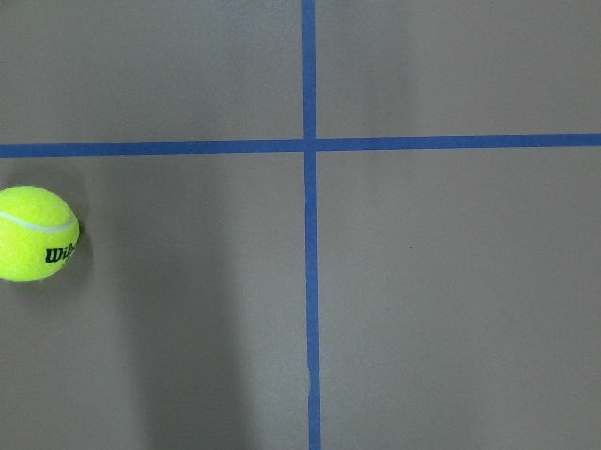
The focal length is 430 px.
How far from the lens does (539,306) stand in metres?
0.36

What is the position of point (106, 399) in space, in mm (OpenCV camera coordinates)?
(-160, 145, 356)

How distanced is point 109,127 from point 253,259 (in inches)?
6.03

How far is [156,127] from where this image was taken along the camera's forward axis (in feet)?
1.12

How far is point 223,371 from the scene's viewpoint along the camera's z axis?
14.02 inches

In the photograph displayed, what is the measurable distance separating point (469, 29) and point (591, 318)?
0.26 meters

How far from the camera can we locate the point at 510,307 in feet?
1.17

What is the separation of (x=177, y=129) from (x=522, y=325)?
0.32 meters

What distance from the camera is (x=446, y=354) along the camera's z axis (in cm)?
35.9

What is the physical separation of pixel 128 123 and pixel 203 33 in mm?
92

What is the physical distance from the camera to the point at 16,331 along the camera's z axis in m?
0.35

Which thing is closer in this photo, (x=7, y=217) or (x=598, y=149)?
(x=7, y=217)

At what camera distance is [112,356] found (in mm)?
353

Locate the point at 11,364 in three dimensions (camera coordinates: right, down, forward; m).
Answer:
(-0.236, 0.115, 0.352)

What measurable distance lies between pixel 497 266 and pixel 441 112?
13.3 centimetres

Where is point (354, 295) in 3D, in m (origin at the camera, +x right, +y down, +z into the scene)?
(0.044, 0.059, 0.354)

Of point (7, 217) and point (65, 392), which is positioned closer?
point (7, 217)

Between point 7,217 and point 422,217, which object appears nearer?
point 7,217

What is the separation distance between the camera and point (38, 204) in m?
0.29

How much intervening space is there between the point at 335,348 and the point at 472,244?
5.54 inches

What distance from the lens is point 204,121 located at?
1.120 feet
